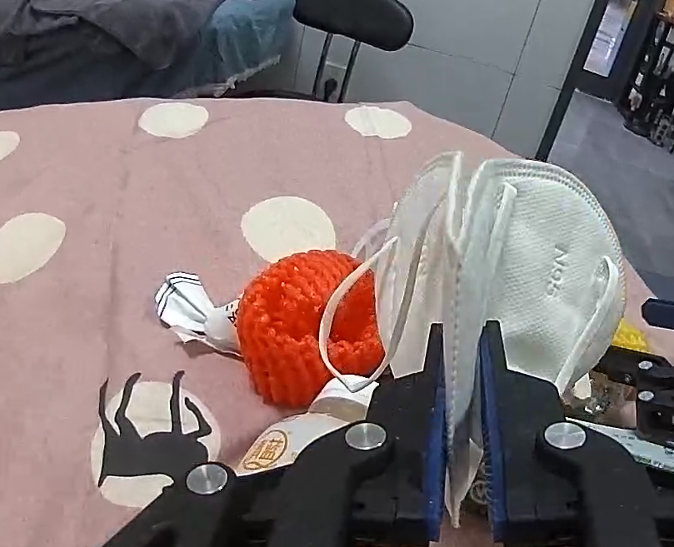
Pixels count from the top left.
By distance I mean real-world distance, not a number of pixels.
The distance from point (337, 502) to point (299, 17) is 50.9 in.
From where the picture was taken, point (670, 169) is about 114.9 in away.
The distance between the lens and point (337, 502) is 2.8 in.
From the lens, point (62, 175) is about 15.0 in away.
From point (307, 494) to point (142, 60) it is 33.4 in.
From the viewpoint of this photo, point (142, 60) is 29.9 in away.
distance from point (112, 445) to point (670, 169) is roughly 144.8 in
